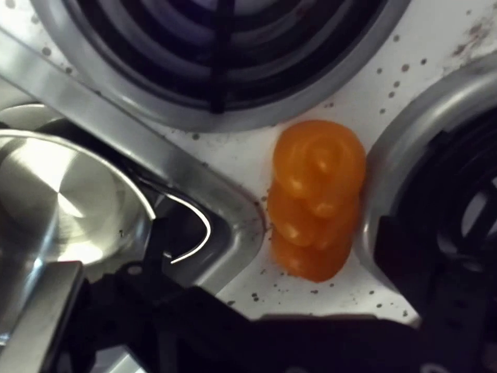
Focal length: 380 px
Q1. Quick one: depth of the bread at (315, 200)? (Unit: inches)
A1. 5.8in

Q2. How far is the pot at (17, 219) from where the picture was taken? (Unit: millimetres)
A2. 238mm

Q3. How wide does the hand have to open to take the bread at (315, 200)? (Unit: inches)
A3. 1.5in

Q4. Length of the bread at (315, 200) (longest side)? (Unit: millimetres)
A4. 70mm

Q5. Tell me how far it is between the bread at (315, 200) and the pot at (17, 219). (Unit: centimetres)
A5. 18.5cm

